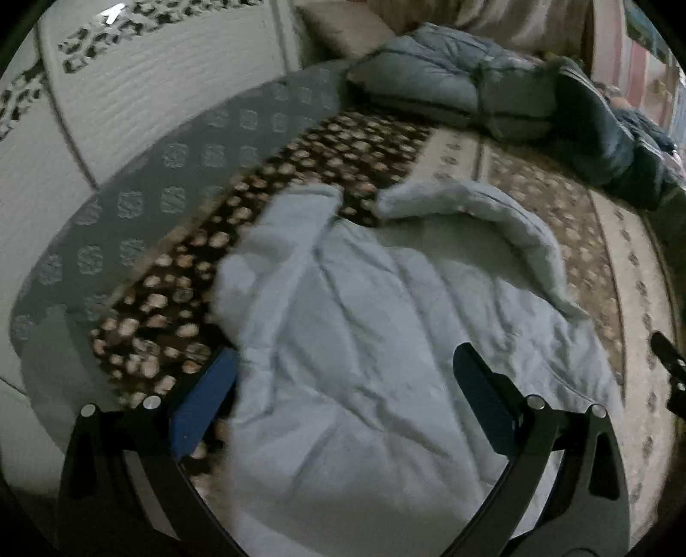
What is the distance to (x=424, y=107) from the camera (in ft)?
2.76

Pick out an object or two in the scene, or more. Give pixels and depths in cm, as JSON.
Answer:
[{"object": "dark spotted blanket", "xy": [343, 145], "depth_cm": 80.0}]

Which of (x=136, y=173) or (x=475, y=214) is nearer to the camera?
(x=475, y=214)

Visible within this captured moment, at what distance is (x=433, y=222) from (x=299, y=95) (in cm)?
75.2

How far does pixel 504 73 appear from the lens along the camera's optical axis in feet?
2.11

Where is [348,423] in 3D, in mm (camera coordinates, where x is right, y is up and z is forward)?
(6, -174, 273)

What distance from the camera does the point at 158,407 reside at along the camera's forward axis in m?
0.06

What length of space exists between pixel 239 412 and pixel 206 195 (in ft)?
2.03

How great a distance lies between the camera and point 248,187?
2.283 ft

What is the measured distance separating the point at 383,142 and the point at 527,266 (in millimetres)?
613

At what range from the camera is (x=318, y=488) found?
0.631 feet

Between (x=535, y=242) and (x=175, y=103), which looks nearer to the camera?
(x=535, y=242)

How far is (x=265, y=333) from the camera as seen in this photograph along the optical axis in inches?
13.52

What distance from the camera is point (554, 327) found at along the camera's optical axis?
32.5 cm

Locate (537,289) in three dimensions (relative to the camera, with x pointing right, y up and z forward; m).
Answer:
(0.338, -0.028, 0.370)

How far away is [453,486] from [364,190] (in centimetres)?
63.1

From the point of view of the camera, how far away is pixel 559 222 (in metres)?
0.49

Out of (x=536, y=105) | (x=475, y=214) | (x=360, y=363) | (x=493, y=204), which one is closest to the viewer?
(x=360, y=363)
